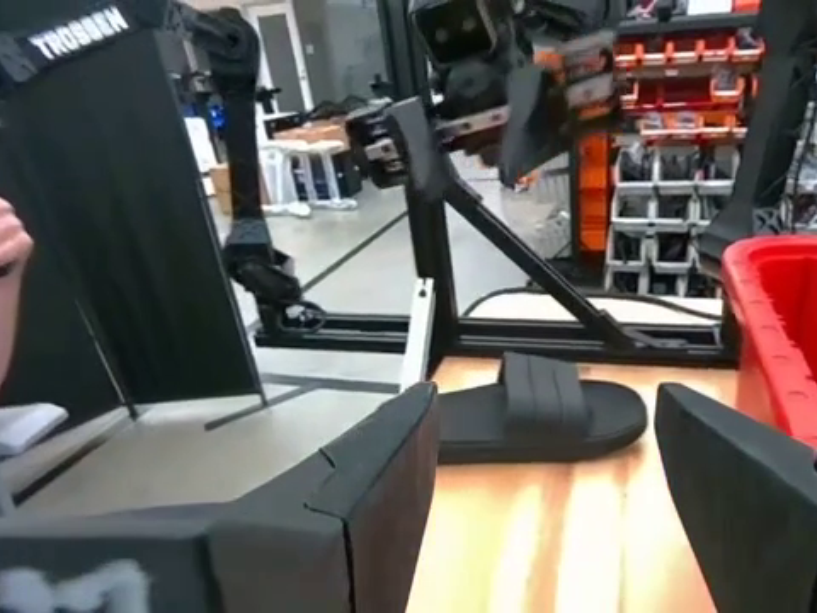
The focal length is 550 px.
[request] For the black slide near (540, 406), give the up-or-down offset from the gripper's boresight in the wrist image. Use inches. Answer in JSON. Use signs: + is up.
[reply] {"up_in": -7.9}
